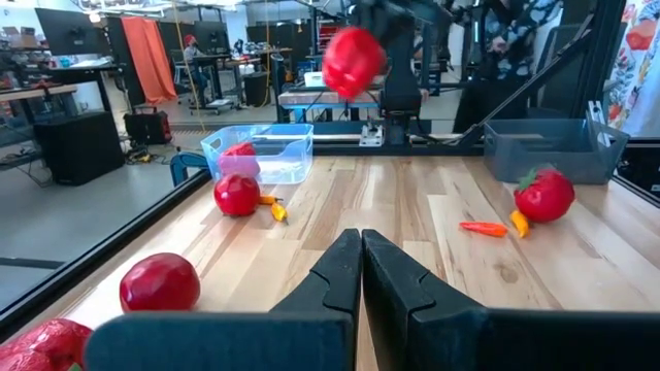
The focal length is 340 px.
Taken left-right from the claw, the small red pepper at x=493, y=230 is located nineteen centimetres to the right.
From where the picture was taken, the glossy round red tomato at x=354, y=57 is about forty-three centimetres away.
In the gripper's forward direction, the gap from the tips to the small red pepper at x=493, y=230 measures twenty-eight centimetres.
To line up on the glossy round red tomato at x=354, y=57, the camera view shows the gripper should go up.
